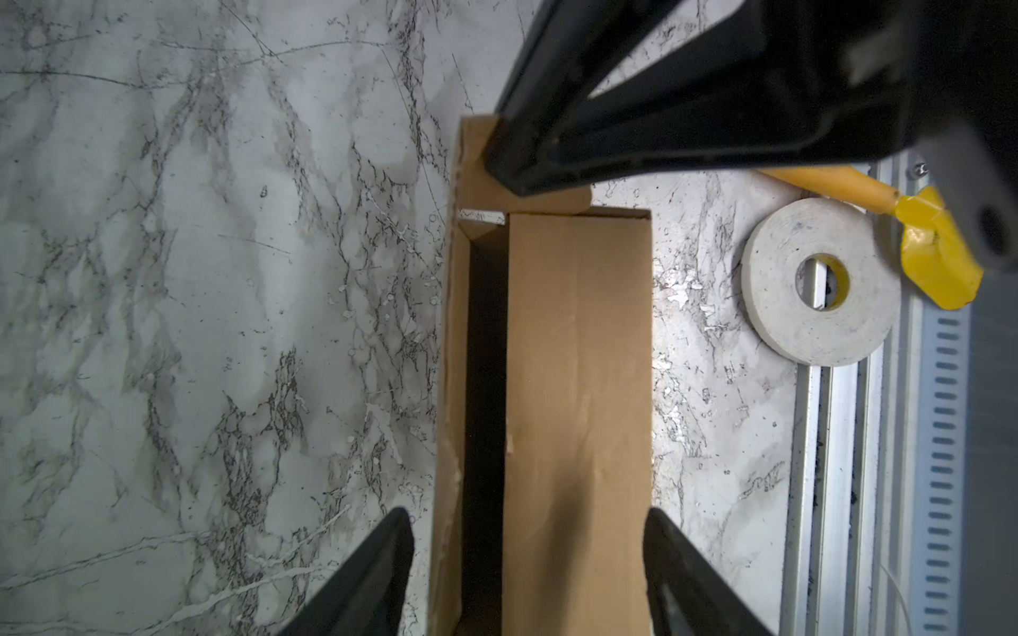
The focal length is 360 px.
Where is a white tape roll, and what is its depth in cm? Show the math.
Pixel: (822, 228)
Opposite edges: (778, 210), (857, 360)
Size in the image = √((857 − 778)² + (360 − 210)²) = 170 px
Real size ≈ 12.0 cm
Distance from the camera = focal length × real size / size in the image = 360 × 12.0 / 170 = 25.4 cm
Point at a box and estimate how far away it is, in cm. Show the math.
Pixel: (542, 471)
Opposite edges: (441, 376), (650, 378)
Size in the image = √((650 − 441)² + (378 − 376)²) = 209 px
Real size ≈ 6.6 cm
Distance from the camera = focal length × real size / size in the image = 360 × 6.6 / 209 = 11.4 cm
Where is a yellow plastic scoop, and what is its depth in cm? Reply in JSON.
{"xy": [941, 268], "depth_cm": 25.9}
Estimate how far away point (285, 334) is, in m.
0.263
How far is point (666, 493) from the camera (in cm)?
26.7
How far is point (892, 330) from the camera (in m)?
0.277
